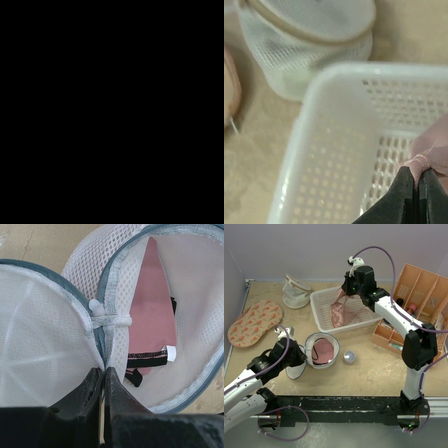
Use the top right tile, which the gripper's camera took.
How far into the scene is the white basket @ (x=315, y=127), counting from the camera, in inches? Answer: It's 12.8 in away.
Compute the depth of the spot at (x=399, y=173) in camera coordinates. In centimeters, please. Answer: The camera is 13.0 cm from the spot at (x=399, y=173).
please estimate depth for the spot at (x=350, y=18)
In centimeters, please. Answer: About 38.7 cm.
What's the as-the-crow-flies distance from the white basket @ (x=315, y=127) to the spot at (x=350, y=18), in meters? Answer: My estimate is 0.143 m.
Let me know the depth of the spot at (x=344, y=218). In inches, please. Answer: It's 13.8 in away.
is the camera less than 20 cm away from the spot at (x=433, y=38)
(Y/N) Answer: N
